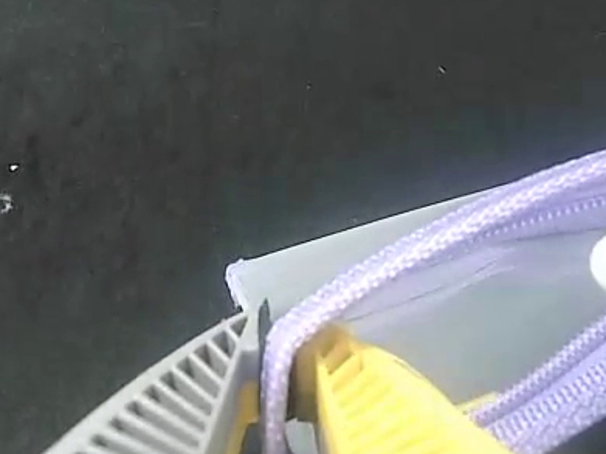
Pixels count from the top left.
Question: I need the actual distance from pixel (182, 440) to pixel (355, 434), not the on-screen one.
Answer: 2.3 centimeters

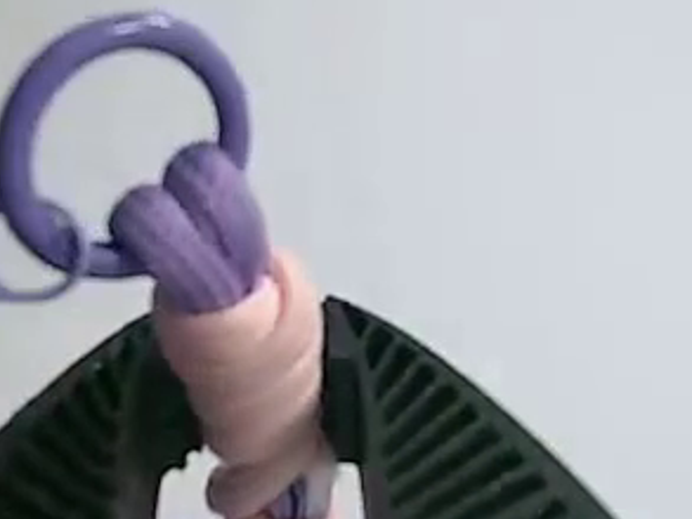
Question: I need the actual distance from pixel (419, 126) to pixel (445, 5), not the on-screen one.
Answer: 9.9 centimeters

